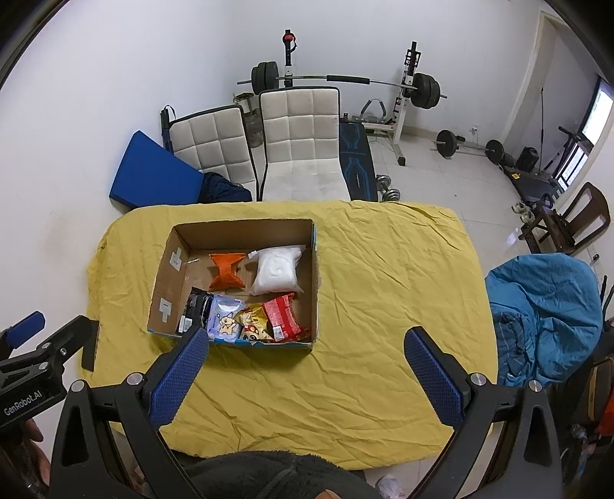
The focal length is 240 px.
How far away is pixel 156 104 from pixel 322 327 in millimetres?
1122

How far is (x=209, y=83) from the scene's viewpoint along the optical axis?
3.780 ft

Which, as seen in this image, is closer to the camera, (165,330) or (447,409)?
(447,409)

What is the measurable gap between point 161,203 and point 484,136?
10.246 feet

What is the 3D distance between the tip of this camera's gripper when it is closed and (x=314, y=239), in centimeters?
33.5

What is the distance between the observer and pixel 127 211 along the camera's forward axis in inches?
27.63

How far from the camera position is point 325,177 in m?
1.136

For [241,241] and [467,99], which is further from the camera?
[467,99]

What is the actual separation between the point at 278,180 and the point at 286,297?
816mm

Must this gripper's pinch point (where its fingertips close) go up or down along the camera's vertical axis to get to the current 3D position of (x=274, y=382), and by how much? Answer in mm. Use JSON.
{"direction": "down", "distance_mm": 207}

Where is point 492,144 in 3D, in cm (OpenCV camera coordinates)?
(220.8, -137.0, 186.8)

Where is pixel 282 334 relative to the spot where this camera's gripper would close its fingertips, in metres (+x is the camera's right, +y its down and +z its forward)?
(-0.045, 0.106, 0.315)

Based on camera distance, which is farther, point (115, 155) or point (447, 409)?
point (115, 155)

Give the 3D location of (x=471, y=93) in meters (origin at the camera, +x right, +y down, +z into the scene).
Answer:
(1.673, -1.678, 1.462)

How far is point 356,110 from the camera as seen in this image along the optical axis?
1872mm

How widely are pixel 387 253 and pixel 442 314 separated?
0.205 metres

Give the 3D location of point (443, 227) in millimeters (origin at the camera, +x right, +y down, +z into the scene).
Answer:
(398, -97, 596)

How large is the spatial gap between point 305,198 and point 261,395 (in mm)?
860

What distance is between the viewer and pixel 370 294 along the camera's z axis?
517 millimetres

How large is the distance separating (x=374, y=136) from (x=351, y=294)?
2.101 m

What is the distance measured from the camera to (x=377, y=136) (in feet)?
6.738

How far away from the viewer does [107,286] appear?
518 millimetres

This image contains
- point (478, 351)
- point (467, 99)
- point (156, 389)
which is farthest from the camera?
point (467, 99)

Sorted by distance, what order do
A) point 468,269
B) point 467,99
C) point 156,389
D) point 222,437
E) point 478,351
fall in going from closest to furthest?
1. point 156,389
2. point 222,437
3. point 478,351
4. point 468,269
5. point 467,99

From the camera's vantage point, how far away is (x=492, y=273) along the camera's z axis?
821mm

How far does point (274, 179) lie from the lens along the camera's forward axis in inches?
45.03

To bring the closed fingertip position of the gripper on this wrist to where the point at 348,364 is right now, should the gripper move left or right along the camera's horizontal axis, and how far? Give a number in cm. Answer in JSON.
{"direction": "right", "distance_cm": 8.8}
